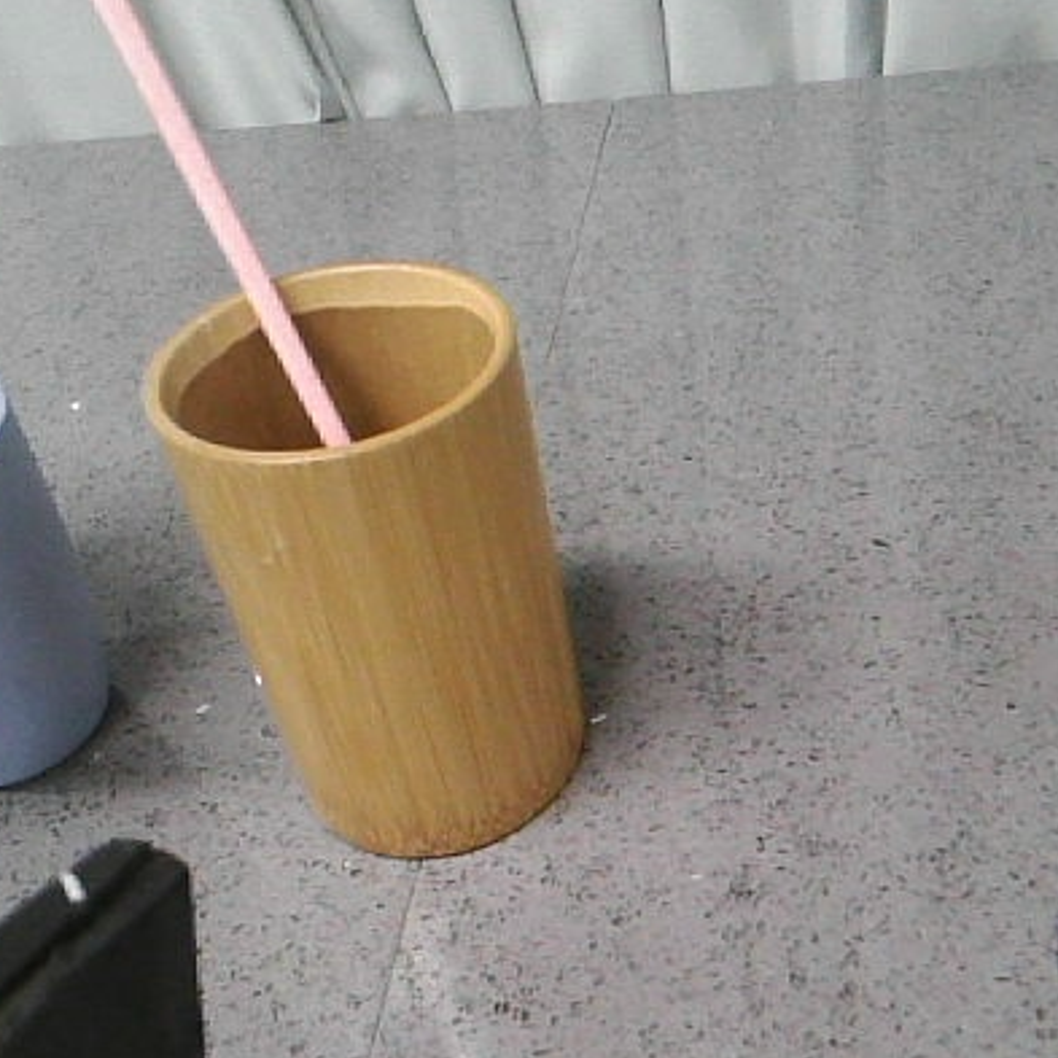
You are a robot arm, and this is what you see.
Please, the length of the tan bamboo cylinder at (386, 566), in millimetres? 149
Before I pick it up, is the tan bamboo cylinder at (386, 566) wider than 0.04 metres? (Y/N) Y
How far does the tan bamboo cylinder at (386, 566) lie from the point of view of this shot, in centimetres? 28.1
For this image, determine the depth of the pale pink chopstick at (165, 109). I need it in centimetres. 29.6
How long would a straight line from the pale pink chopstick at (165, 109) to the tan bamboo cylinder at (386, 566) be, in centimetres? 11.4
